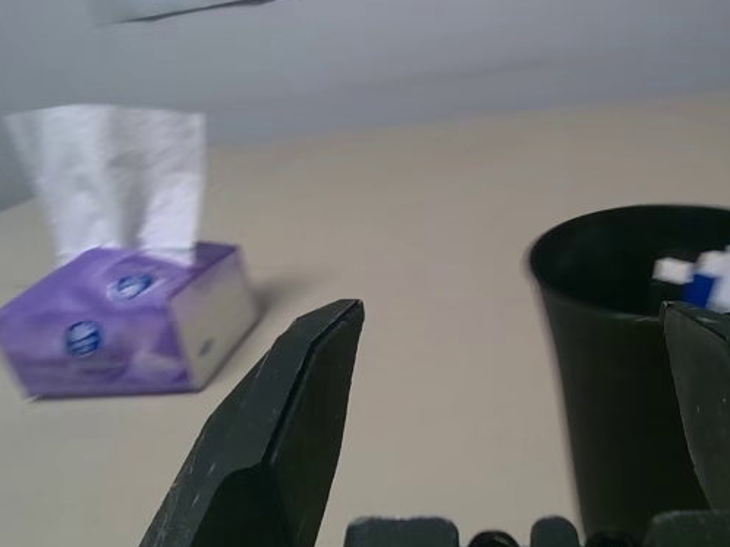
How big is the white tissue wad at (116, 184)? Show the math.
True size: about 10.6 cm
Endpoints: (32, 184), (203, 184)
Size in the image = 203 - 32 = 171 px
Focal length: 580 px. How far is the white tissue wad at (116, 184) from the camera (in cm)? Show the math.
Distance from the camera = focal length * true size / size in the image = 580 * 10.6 / 171 = 36.0 cm
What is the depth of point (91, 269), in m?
0.352
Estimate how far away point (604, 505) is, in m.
0.194
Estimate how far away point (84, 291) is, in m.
0.343
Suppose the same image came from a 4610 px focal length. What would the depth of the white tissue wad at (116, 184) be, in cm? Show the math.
Distance from the camera = focal length * true size / size in the image = 4610 * 10.6 / 171 = 285.8 cm
